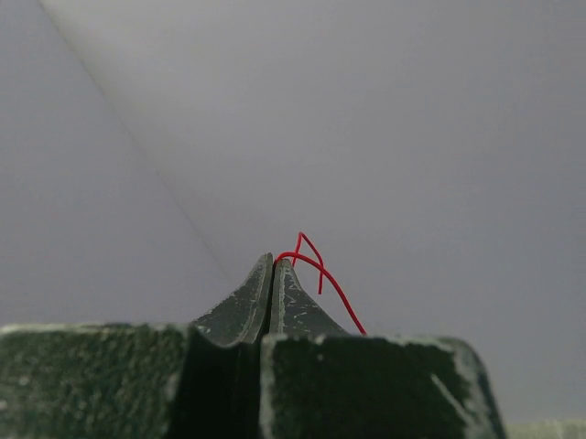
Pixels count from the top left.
Q: Depth reading at the spot at (434, 136) in inches?
A: roughly 16.7 in
Q: is the spot at (312, 410) closer than 0.6 in to the camera
A: no
Q: Determine whether the spot at (219, 243) is positioned at a distance of less than 10 in from the camera.
A: no
Q: Is the spot at (244, 218) or is the spot at (254, 291) the farther one from the camera?
A: the spot at (244, 218)
Q: Who's farther from the camera here, the spot at (532, 69) or the spot at (309, 133)?
A: the spot at (309, 133)
Q: What's the as-the-crow-flies distance from the spot at (434, 136) to the spot at (532, 69) in inches?
A: roughly 4.5 in
